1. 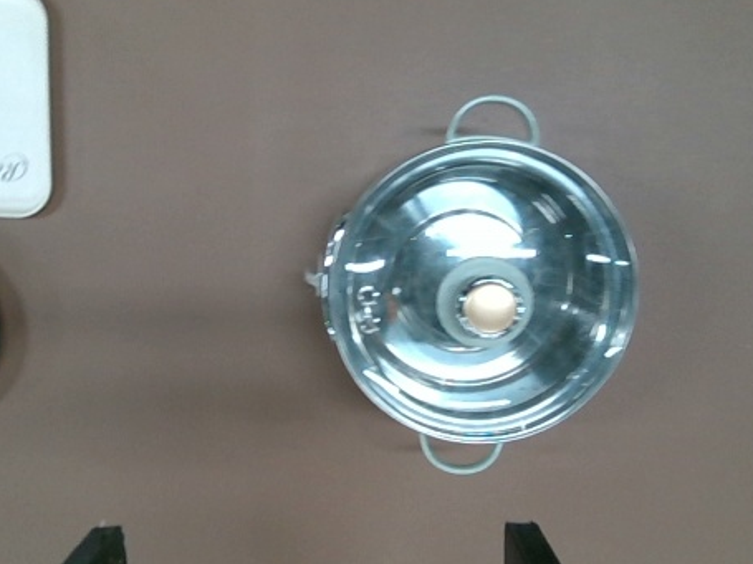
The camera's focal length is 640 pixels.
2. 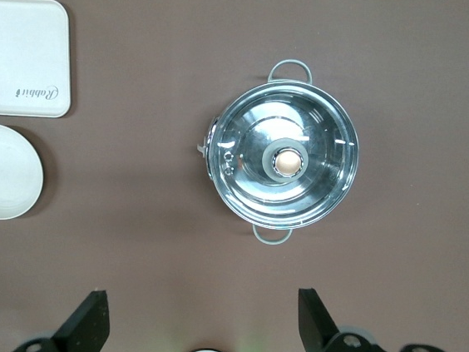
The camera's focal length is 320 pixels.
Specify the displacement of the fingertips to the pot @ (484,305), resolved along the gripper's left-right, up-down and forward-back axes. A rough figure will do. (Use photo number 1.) right by 4 in, up by 1 in, forward by 12 in
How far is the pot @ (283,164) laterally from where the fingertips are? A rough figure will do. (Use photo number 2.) right by 4 in
